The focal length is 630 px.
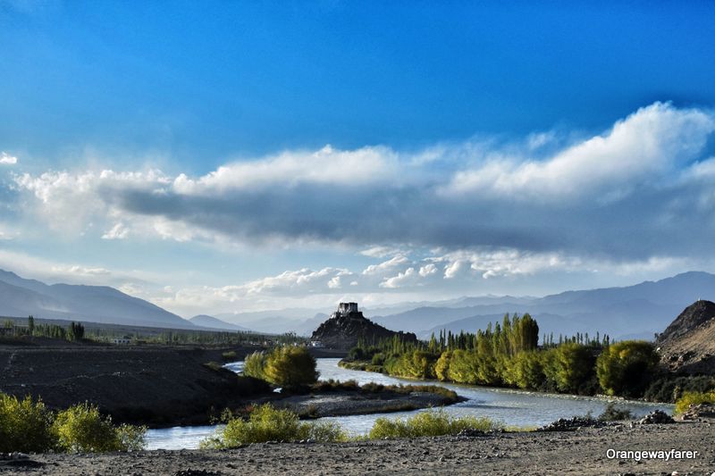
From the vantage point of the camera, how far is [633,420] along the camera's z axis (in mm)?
38656

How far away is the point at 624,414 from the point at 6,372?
199 ft

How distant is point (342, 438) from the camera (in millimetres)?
32125

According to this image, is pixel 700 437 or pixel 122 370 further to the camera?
pixel 122 370

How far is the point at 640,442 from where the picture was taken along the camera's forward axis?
24.5m

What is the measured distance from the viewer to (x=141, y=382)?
70.2 meters

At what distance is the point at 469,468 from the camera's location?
19.2 metres

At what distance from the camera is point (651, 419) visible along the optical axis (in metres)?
32.3

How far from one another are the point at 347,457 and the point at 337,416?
4418 cm

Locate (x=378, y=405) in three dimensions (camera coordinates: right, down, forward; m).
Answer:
(2.44, 19.41, 73.75)

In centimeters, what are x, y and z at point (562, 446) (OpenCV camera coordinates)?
(776, 791, 2402)

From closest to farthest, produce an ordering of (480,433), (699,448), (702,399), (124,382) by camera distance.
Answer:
1. (699,448)
2. (480,433)
3. (702,399)
4. (124,382)

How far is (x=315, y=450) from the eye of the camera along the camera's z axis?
24281 millimetres

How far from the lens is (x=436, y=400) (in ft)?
258

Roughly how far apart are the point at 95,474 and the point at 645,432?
2243cm

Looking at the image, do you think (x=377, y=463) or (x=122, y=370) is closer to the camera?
(x=377, y=463)

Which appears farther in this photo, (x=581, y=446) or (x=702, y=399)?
(x=702, y=399)

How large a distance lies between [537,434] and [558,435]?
92 cm

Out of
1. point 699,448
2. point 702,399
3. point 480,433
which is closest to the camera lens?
point 699,448

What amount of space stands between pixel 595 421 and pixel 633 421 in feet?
6.44

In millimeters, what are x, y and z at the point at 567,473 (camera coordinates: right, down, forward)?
(5813, 6544, 17609)

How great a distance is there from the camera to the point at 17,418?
26.7m

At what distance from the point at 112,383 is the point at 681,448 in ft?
191
